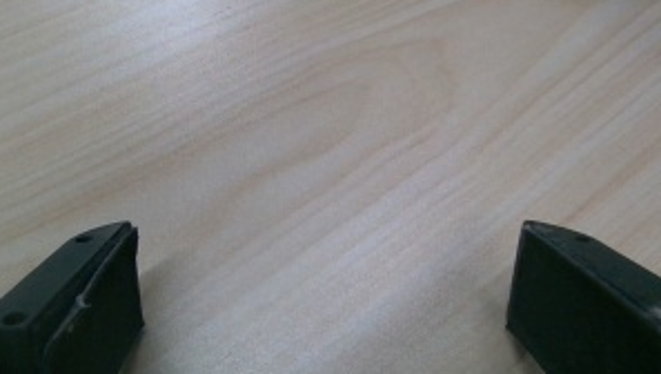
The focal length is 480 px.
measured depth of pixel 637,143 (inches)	6.5
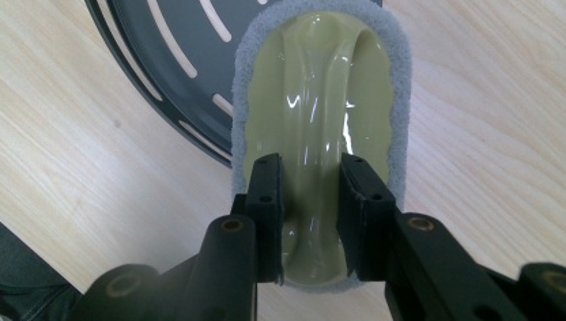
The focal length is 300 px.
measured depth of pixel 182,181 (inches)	10.1
